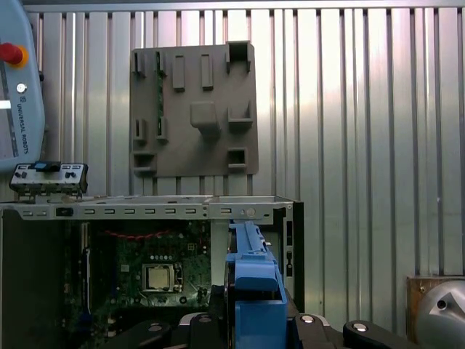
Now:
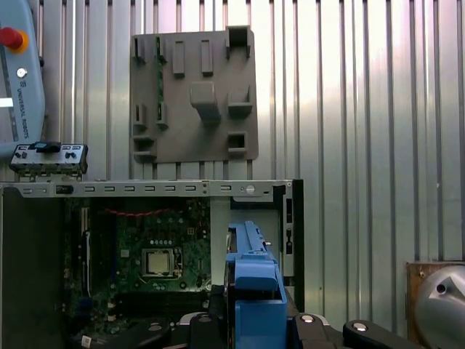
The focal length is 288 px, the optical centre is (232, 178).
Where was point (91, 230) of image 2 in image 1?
[91, 247]
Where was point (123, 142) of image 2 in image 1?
[123, 157]
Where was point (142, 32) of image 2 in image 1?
[141, 45]
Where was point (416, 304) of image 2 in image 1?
[417, 319]
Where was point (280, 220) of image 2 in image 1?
[281, 242]
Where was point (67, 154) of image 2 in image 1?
[67, 174]
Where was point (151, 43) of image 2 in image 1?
[151, 58]
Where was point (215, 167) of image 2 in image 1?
[215, 181]
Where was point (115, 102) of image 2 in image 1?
[115, 114]
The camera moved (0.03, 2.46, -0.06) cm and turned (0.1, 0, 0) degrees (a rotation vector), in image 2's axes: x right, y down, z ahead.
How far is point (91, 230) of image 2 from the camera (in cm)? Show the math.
Match in image 1: (91, 247)
Lens distortion: small
With the camera's turn undone = (91, 247) rotated by (-0.1, 0, 0) degrees = (91, 248)
Disparity in y = 248 - 230 = 18 px
Pixels from centre = 248 - 178 = 70 px
Depth = (focal length * move down - pixels from centre * move ahead) / disparity = (288 * 2.46 - 70 * (-0.06)) / 18 = (708.48 - (-4.2)) / 18 = 712.68 / 18 = 39.6 cm
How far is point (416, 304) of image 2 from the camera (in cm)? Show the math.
Match in image 1: (417, 319)
Lens distortion: small
With the camera's turn undone = (417, 319) rotated by (-0.1, 0, 0) degrees = (417, 320)
Disparity in y = 320 - 304 = 16 px
Pixels from centre = 320 - 178 = 142 px
Depth = (focal length * move down - pixels from centre * move ahead) / disparity = (288 * 2.46 - 142 * (-0.06)) / 16 = (708.48 - (-8.52)) / 16 = 717 / 16 = 44.8 cm
